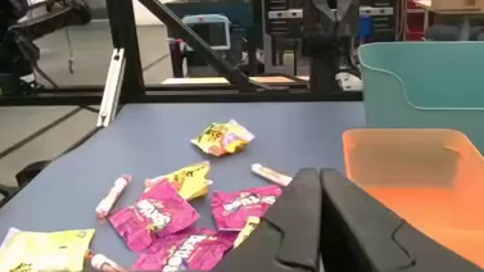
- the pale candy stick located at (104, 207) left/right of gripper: left
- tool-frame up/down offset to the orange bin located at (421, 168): down by 0.16 m
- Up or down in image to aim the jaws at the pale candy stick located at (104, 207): down
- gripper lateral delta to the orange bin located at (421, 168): right by 0.14 m
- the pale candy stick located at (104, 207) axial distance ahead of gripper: 0.27 m
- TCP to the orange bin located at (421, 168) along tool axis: 0.31 m
